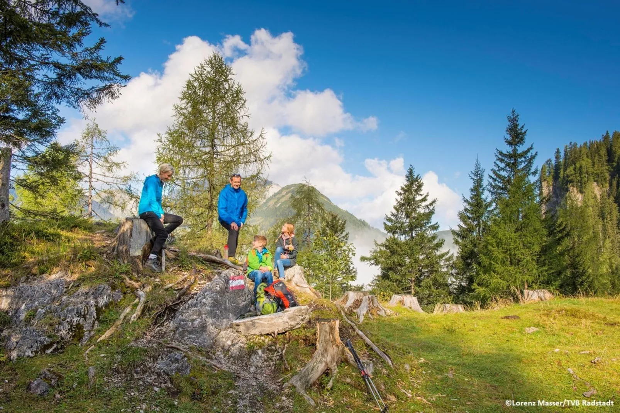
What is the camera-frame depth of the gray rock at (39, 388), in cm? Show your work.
Edge pixels: (28, 387), (49, 387)
Physical size across the view ≈ 28.2 cm
Size in pixels = 49 - 28 = 21 px
Focal length ≈ 320 px
Distance from the camera = focal length × physical size / size in pixels = 320 × 28.2 / 21 = 429.7 cm
